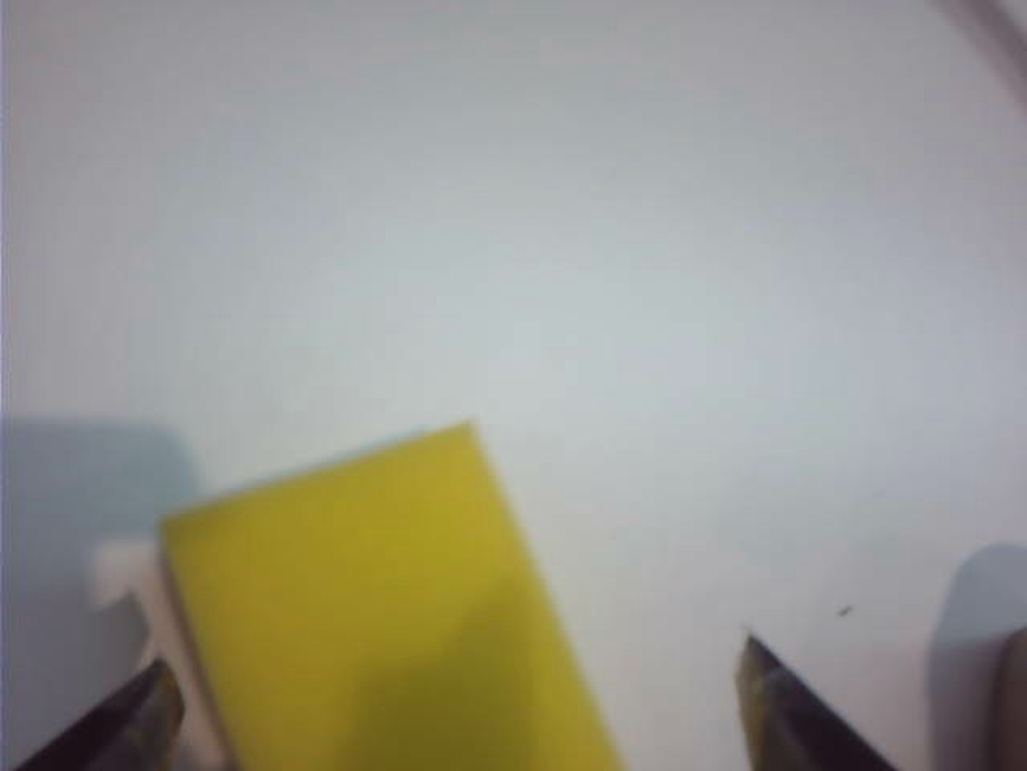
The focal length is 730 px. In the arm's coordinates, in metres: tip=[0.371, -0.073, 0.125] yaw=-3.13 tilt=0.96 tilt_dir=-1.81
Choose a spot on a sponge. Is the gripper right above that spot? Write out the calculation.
Sponge: pixel (376, 627)
Spot straight below the gripper: (373, 687)
Offset right in the picture ≈ -0.001 m
Offset up in the picture ≈ 0.012 m
Picture right, in the arm's axes = (cos(yaw), sin(yaw)) = (cos(-3.13), sin(-3.13)) = (-1.000, -0.012)
Picture up, in the arm's axes = (-sin(yaw), cos(yaw)) = (0.012, -1.000)
Move = offset right × picture right + offset up × picture up = -0.001 × (-1.000, -0.012) + 0.012 × (0.012, -1.000) = (0.001, -0.012) m
Goal = tip + move = (0.371, -0.073) + (0.001, -0.012) = (0.372, -0.085) m
Distance to move = √(0.001² + (-0.012)²) = 0.012 m
Lined up (within 0.02 m)? 0.012 < 0.02, so yes
